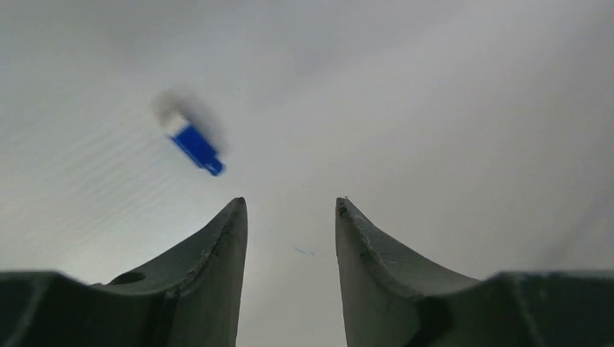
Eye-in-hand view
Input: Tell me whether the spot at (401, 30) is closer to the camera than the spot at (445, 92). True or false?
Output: True.
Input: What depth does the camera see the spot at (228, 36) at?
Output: 18.1cm.
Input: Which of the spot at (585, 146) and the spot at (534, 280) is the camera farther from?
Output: The spot at (585, 146).
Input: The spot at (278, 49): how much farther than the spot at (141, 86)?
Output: 2.9cm.
